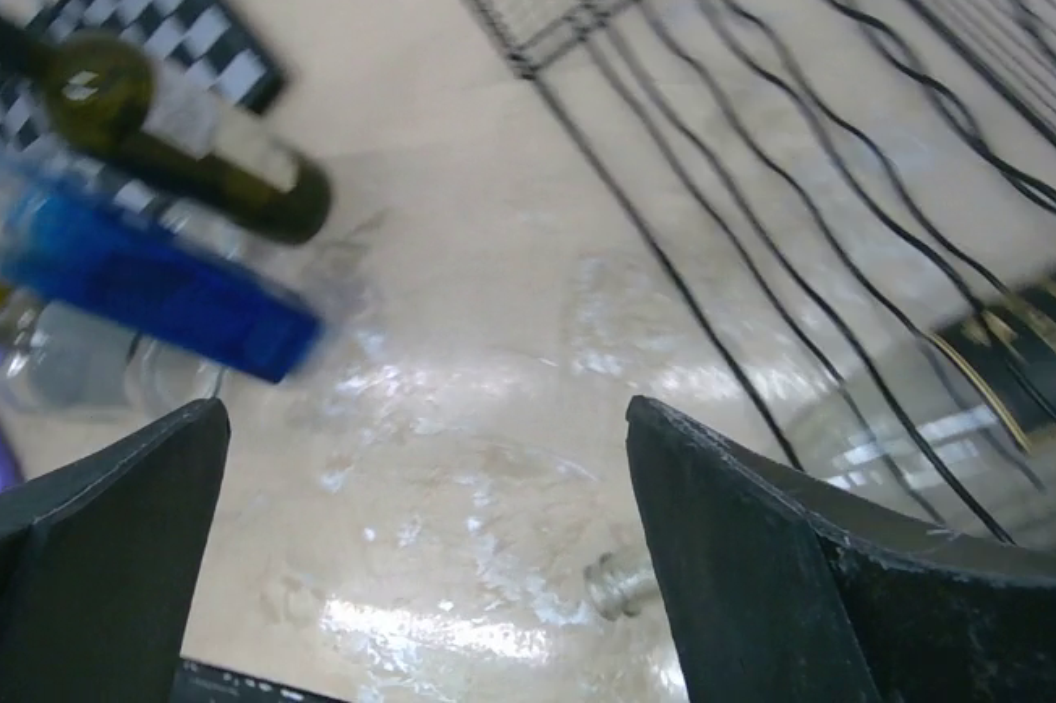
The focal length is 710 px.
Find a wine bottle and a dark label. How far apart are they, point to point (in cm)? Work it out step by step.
Wine bottle: pixel (132, 112), depth ≈ 38.7 cm
Dark label: pixel (1043, 323), depth ≈ 26.4 cm
Offset across the image ≈ 41.5 cm
Depth offset = 38.7 - 26.4 = 12.3 cm
Straight-line distance = √(offset across the image² + depth offset²) = √(41.5² + 12.3²) = 43.3 cm
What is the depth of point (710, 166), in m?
0.42
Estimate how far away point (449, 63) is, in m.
0.52
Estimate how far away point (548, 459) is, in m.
0.43
